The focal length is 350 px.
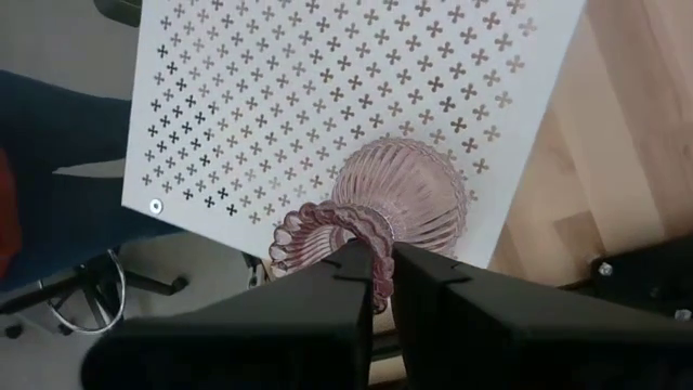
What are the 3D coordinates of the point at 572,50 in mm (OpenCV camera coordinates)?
(180, -116, 278)

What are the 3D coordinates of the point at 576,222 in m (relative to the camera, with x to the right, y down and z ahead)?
(0.194, 0.022, 0.294)

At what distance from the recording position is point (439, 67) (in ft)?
0.55

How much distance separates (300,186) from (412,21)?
0.331 feet

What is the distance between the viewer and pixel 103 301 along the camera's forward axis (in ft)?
5.25

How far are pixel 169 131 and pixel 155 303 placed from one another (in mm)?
1658

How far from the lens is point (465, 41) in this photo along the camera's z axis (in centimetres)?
16.2

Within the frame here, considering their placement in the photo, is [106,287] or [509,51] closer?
[509,51]

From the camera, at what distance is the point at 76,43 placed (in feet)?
4.76

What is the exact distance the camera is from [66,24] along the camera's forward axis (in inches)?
57.04

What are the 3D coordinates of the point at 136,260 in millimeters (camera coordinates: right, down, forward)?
(-946, 290, 1575)

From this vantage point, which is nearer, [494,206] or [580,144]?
[494,206]

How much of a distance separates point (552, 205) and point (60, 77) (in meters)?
1.93

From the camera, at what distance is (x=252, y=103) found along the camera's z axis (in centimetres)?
19.6

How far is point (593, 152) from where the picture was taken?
283 millimetres

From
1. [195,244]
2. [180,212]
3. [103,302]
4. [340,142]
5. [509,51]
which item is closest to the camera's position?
[509,51]

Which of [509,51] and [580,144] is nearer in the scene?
[509,51]

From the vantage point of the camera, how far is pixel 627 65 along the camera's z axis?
26.8 centimetres

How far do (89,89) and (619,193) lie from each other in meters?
1.82

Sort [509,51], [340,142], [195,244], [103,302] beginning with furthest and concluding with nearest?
[103,302], [195,244], [340,142], [509,51]

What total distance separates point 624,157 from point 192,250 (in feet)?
4.97

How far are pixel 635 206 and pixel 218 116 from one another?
1.052 feet

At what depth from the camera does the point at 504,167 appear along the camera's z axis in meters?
0.17
